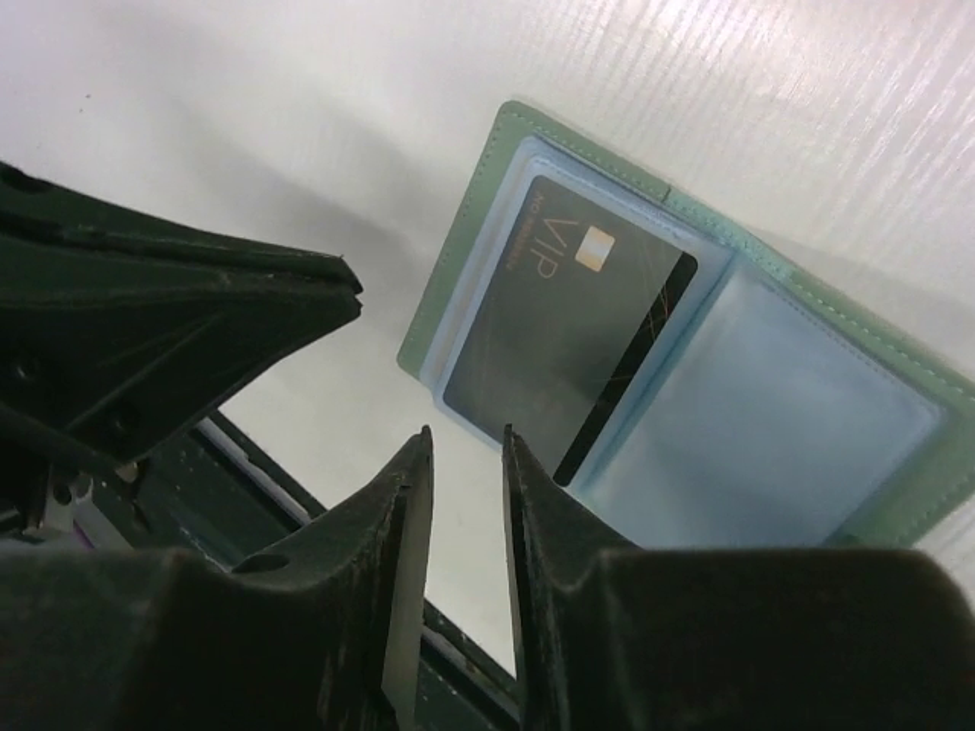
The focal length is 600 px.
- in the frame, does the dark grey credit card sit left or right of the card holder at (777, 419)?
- left
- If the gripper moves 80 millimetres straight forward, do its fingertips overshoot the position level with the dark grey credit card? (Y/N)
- Y
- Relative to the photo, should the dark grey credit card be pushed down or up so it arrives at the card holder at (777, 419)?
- down
